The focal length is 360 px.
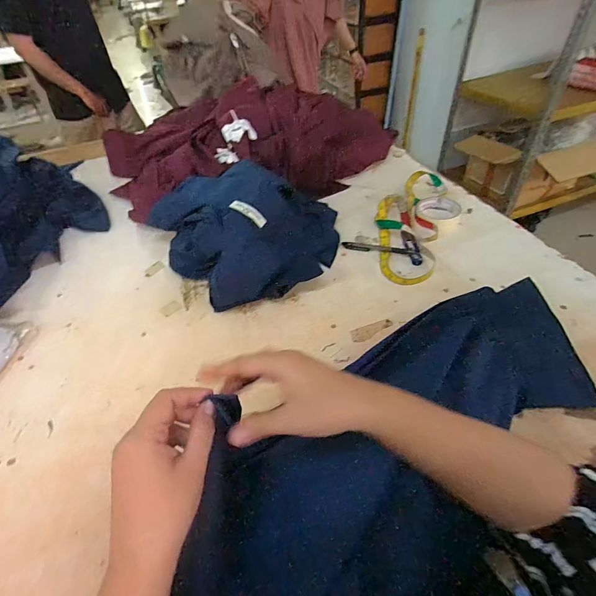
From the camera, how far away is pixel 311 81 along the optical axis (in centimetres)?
152.0

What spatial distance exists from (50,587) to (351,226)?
648 mm

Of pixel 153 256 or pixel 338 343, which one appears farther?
pixel 153 256

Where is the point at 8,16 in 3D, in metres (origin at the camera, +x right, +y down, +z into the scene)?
(-1.109, -1.078, 1.372)

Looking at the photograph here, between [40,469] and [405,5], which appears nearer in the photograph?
[40,469]

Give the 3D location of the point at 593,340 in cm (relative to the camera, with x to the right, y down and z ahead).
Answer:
(40.2, 5.8, 48.7)

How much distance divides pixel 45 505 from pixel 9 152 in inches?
31.60

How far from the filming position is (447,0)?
1574 millimetres

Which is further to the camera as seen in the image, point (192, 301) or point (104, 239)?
point (104, 239)

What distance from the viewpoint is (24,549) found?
1.215 ft

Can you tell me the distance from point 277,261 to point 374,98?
2043mm

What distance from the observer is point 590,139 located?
1537mm

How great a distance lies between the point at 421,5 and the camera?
5.591ft

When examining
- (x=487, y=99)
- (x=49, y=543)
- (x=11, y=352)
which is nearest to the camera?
(x=49, y=543)

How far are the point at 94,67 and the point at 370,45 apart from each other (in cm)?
143.5

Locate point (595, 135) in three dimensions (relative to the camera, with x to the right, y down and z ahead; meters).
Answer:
(1.255, -0.687, 1.511)

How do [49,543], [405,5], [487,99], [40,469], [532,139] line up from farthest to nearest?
[405,5]
[487,99]
[532,139]
[40,469]
[49,543]

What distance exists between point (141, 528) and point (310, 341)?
0.33 m

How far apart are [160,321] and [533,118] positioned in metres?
1.54

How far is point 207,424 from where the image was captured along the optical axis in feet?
0.91

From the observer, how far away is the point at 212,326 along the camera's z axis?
56.7cm

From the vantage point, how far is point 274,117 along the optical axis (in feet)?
2.60

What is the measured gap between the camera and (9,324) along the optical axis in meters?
0.58
